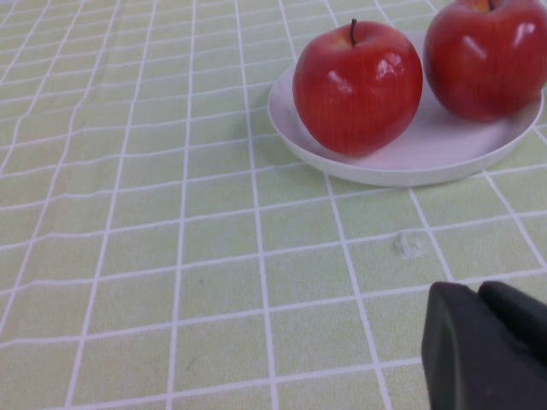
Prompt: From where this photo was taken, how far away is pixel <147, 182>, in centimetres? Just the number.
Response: 36.4

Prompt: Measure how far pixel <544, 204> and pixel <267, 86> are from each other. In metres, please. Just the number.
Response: 0.236

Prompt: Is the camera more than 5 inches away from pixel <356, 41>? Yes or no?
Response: yes

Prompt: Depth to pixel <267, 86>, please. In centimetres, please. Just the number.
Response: 44.0

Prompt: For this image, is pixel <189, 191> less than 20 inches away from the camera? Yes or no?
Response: yes

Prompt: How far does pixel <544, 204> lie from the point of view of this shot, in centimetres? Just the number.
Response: 30.1

